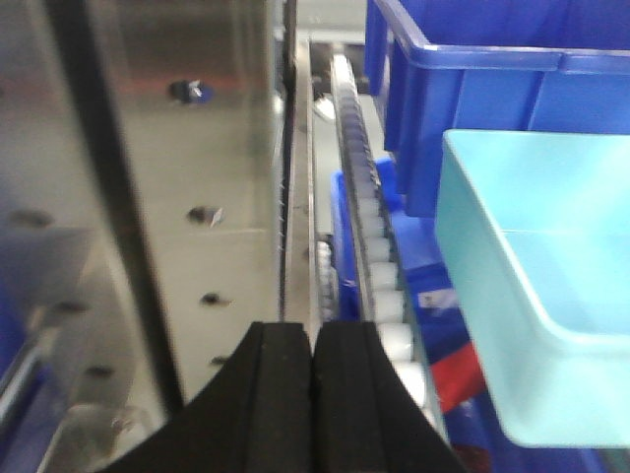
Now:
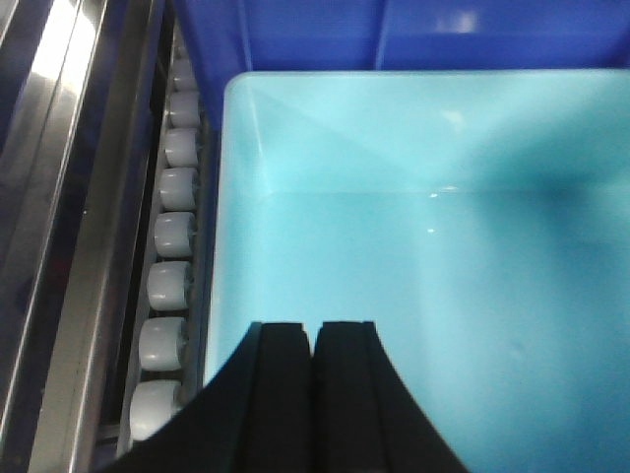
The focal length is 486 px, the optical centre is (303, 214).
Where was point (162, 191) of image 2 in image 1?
[362, 211]
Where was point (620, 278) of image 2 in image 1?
out of view
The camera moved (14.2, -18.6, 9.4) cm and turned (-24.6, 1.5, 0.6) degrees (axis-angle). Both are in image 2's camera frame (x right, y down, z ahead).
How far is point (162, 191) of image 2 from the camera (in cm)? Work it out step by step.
In image 1: (362, 211)
Lens distortion: small
With the camera's turn undone = (362, 211) rotated by (24.6, -1.5, -0.6) degrees = (353, -12)
Parallax in y = -12 - 191 = -203 px
Pixels from centre = -12 - 214 = -226 px
Depth = (focal length * move down - pixels from centre * move ahead) / parallax = (486 * (-18.6) - (-226) * 9.4) / (-203) = (-9039.6 - (-2124.4)) / (-203) = -6915.2 / (-203) = 34.1 cm
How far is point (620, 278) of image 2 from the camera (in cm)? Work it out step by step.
In image 1: out of view, so can't triangulate
Estimated depth ~ 29.5 cm
